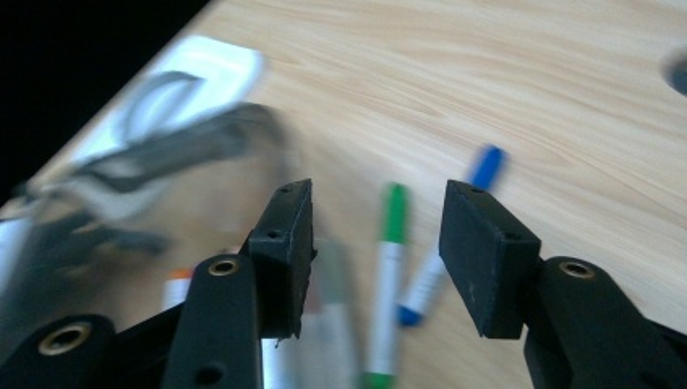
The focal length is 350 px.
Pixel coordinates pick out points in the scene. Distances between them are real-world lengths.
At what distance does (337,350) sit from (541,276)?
0.175m

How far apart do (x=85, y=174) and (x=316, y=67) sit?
9.38 inches

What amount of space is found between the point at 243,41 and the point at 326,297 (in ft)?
1.143

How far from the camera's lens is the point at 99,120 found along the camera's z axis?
1.499 ft

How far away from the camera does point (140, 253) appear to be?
13.02 inches

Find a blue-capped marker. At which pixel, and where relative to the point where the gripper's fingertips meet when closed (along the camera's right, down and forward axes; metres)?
(428, 282), offset (0.044, 0.049, 0.107)

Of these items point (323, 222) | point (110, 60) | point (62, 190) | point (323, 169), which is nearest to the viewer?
point (62, 190)

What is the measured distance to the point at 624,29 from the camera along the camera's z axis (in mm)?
267

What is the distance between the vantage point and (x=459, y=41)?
318 mm

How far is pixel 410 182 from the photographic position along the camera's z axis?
270mm

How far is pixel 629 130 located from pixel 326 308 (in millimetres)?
232

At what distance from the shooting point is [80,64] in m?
0.491

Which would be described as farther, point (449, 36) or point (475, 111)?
point (449, 36)

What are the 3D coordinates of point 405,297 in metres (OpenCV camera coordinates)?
(0.041, 0.068, 0.231)

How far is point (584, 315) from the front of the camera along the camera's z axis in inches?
2.19

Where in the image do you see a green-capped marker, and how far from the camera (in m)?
[389, 268], 0.231 m

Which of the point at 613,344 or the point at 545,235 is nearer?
the point at 613,344

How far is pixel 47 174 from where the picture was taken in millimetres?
452

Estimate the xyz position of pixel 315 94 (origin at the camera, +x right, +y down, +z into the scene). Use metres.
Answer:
(-0.028, -0.098, 0.349)
